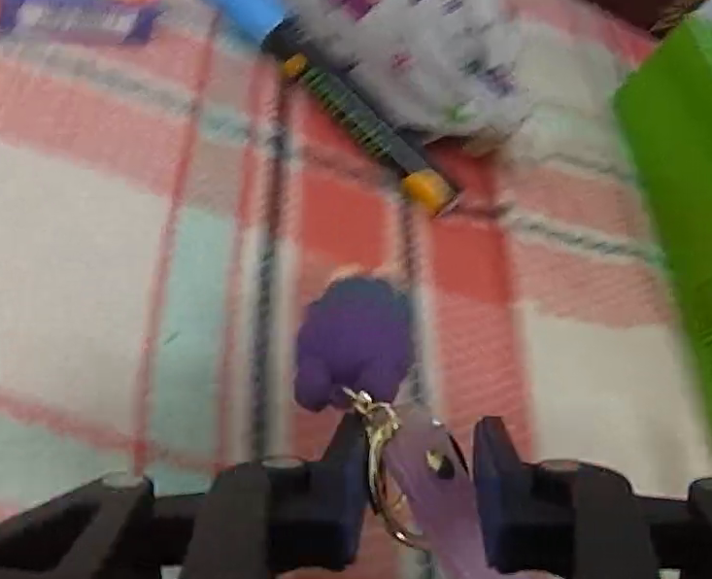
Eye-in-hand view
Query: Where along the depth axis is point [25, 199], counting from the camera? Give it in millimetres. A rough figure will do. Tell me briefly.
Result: Depth: 192mm.
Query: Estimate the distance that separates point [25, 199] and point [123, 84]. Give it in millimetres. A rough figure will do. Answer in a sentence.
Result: I'd say 59mm.
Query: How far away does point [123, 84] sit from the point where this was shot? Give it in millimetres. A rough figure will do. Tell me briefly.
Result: About 230mm.
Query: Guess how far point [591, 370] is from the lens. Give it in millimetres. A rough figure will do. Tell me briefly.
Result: About 249mm from the camera.
